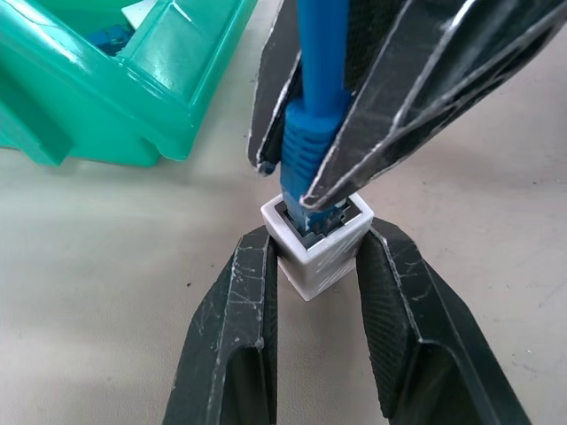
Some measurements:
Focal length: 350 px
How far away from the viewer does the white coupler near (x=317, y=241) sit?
It's 8.1 cm away.
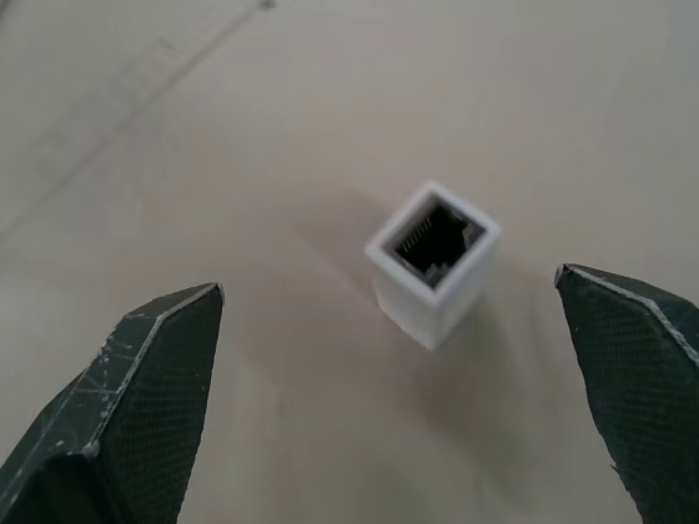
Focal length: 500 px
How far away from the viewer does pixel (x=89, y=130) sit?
It's 18.5 cm away.
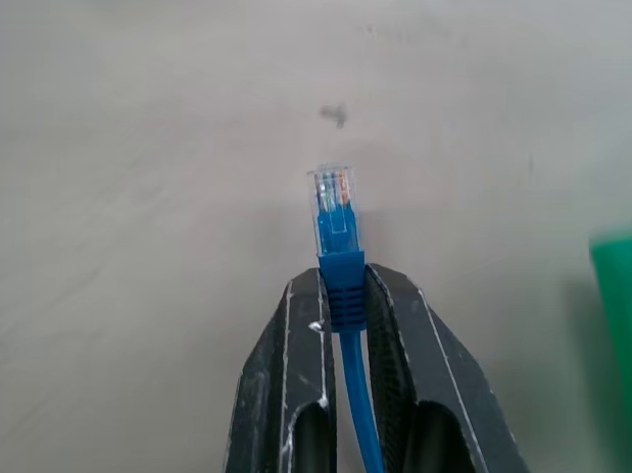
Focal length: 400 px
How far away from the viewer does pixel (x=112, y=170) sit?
It's 12.2 cm away.
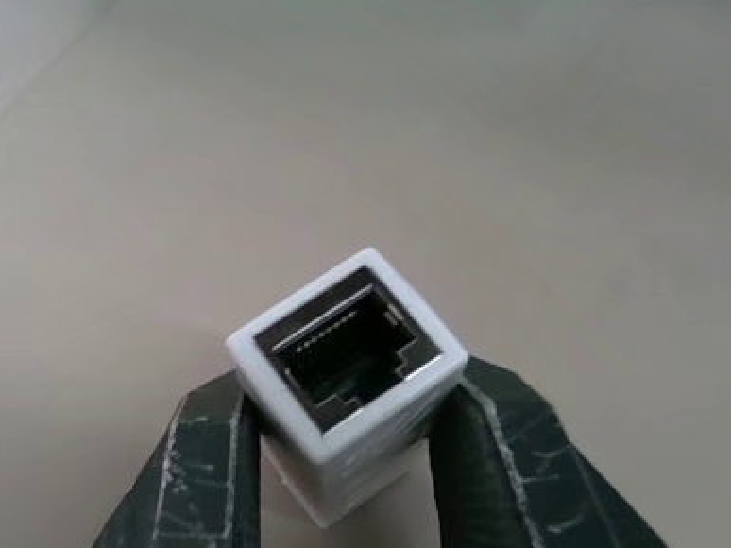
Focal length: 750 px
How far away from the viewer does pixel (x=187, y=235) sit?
It's 14.8 cm away.
